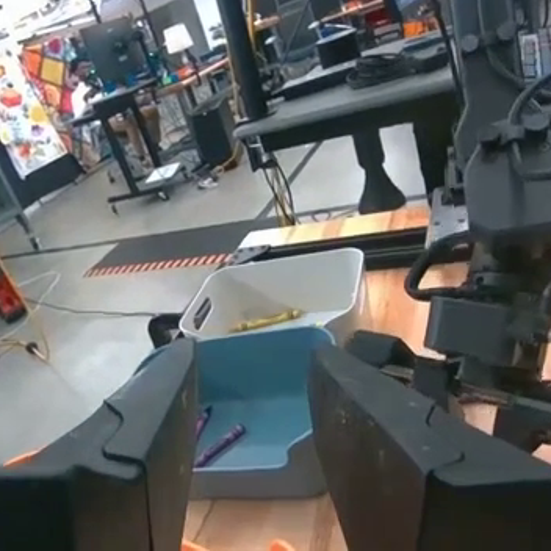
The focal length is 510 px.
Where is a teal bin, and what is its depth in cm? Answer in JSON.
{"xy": [254, 365], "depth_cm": 51.1}
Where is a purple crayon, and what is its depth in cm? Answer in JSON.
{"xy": [212, 451], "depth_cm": 48.0}
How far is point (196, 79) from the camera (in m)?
4.610
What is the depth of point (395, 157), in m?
3.231
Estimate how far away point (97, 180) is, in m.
5.896
